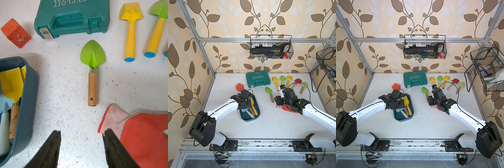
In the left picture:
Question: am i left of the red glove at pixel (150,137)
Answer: yes

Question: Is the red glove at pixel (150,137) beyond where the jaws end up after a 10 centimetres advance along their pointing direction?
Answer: no

